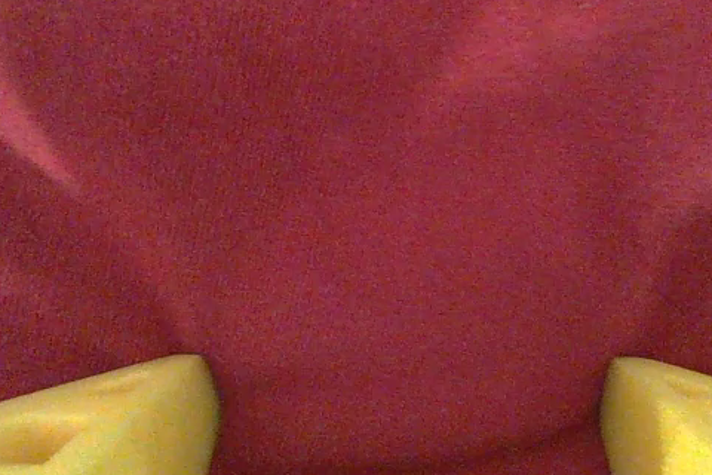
<question>The gripper tips — how far from the red cloth near (402,149) in millimeters?</question>
<answer>39</answer>
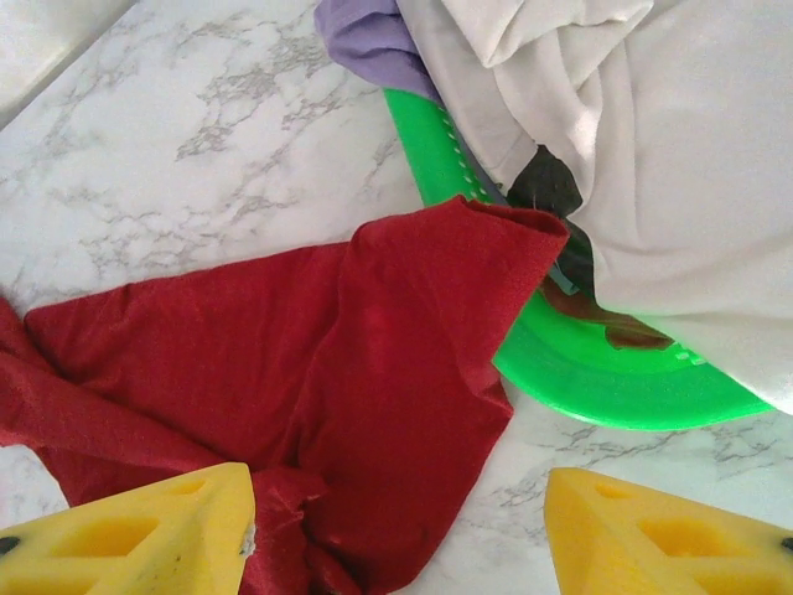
<question>The gripper tips — how far from the green basket near (596,379) in millimeters?</question>
<answer>112</answer>
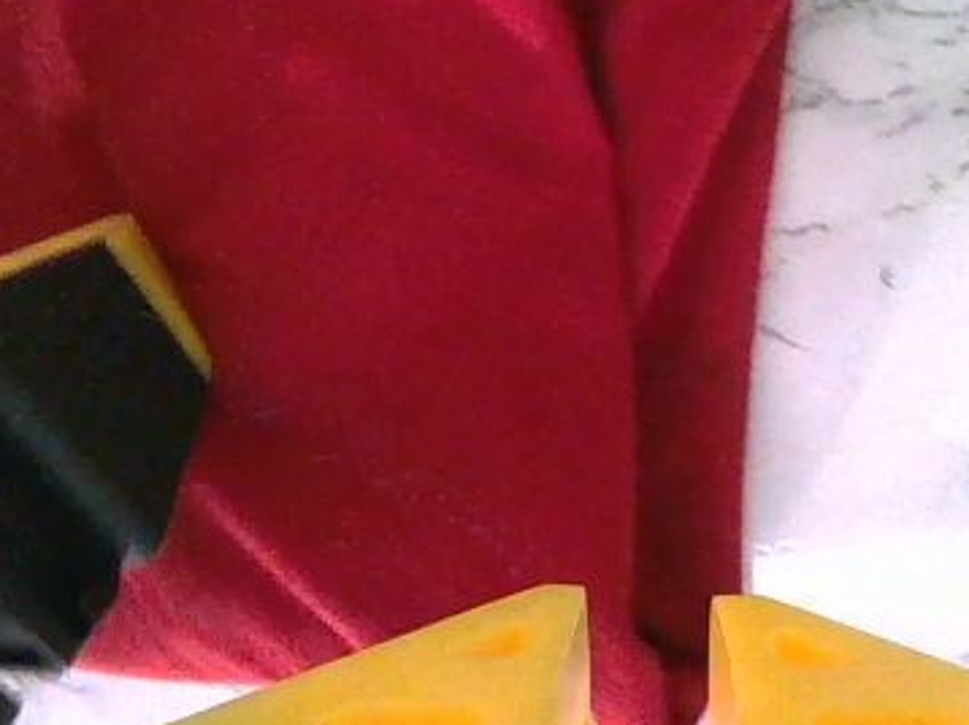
<question>The gripper tips — how far from the shirt near (318,114) in millimeters?</question>
<answer>128</answer>
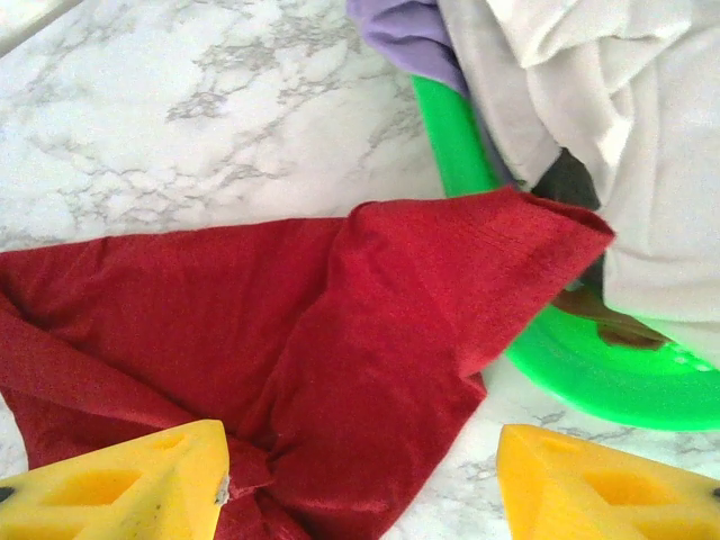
<question>The gripper tips — how far from the green plastic basket near (451,145) in millimeters?</question>
<answer>139</answer>
